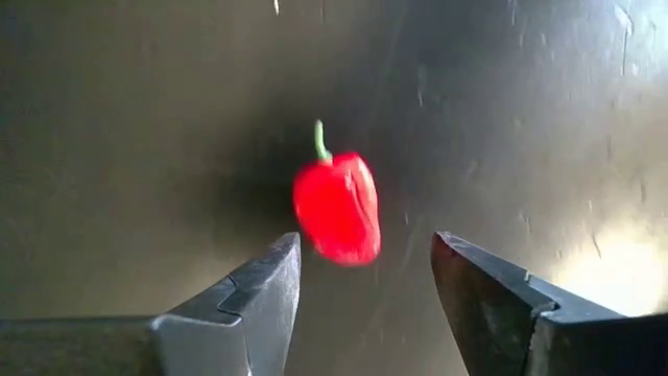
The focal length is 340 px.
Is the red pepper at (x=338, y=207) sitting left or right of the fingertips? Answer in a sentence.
To reach the red pepper at (x=338, y=207), the hand has to go left.
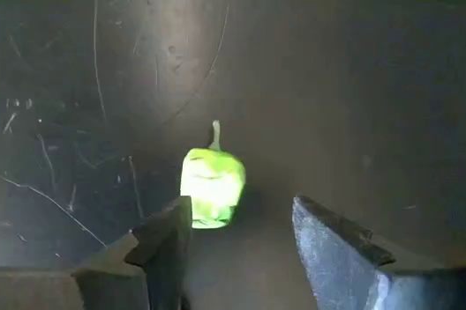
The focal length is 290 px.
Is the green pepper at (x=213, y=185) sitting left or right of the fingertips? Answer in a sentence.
To reach the green pepper at (x=213, y=185), the hand has to go left.
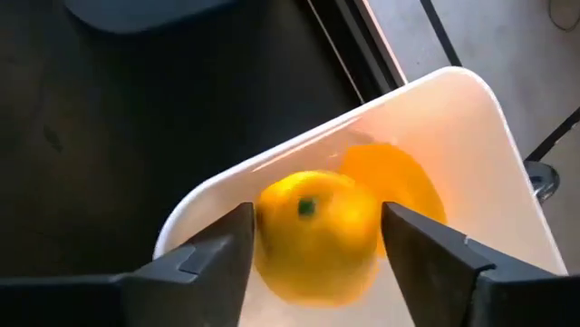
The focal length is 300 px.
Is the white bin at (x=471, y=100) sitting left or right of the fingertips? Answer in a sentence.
To reach the white bin at (x=471, y=100), the hand has to go right.
